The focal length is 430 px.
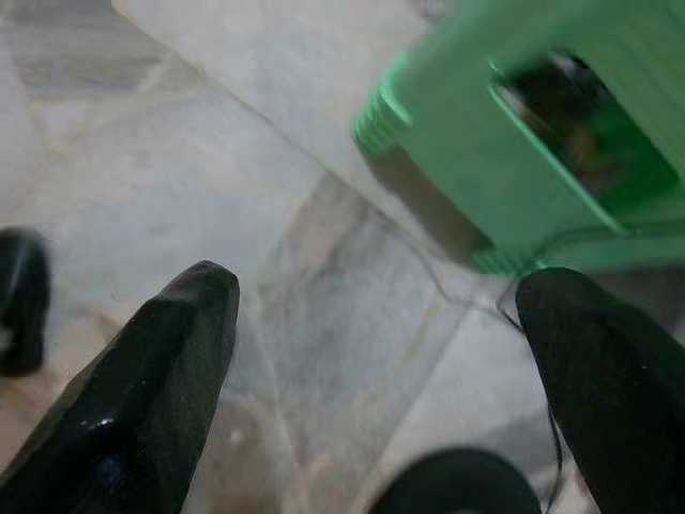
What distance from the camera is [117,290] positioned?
2.008 feet

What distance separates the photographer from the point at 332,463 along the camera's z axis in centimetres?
66.5

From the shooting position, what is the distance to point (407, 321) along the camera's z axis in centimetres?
68.8

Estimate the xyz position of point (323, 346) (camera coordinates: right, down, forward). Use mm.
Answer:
(-30, 141, 663)

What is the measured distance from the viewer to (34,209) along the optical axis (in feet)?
1.953

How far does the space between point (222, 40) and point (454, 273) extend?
50.9 cm

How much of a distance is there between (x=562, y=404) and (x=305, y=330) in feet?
1.936

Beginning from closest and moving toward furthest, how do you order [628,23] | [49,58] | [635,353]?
[635,353] → [628,23] → [49,58]

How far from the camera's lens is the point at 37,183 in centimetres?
59.6

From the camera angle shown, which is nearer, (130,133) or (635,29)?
(635,29)

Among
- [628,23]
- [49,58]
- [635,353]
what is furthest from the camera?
[49,58]

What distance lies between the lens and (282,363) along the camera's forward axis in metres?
0.652

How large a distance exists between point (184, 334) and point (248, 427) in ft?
2.082

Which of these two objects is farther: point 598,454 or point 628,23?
point 628,23

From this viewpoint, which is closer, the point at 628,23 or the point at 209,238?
the point at 628,23

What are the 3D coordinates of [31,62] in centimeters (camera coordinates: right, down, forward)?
(-43.4, -26.7, 59.7)

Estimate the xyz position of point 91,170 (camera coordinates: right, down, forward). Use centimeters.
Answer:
(-35.7, -11.9, 60.9)

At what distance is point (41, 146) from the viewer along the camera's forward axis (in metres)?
0.598

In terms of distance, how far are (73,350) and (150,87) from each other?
39.0 centimetres

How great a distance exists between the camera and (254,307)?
2.117 feet

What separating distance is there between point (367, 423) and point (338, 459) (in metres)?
0.070

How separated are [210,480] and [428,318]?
0.408m

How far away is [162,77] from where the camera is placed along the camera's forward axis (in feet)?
2.059
